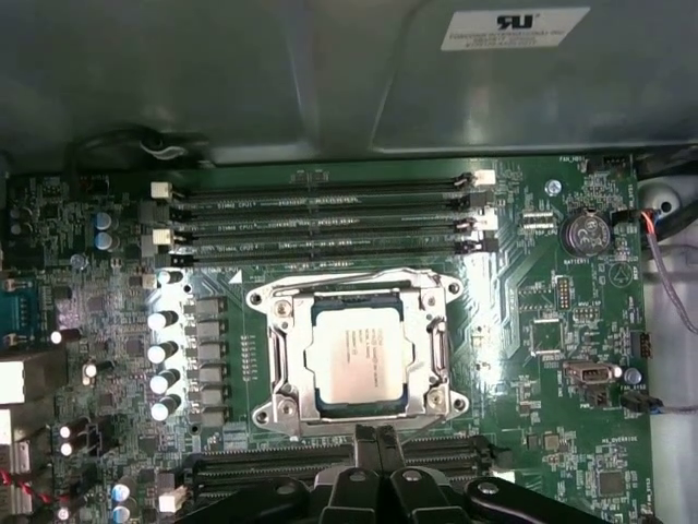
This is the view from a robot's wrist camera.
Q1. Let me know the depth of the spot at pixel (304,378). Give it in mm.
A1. 197

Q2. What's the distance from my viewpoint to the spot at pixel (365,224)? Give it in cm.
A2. 20.5

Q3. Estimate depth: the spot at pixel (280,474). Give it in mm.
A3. 200

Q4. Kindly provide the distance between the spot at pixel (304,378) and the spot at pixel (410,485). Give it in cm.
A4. 10.1

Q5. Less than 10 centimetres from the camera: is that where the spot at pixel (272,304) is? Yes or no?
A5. No

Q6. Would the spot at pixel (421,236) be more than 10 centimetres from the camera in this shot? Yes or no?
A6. Yes

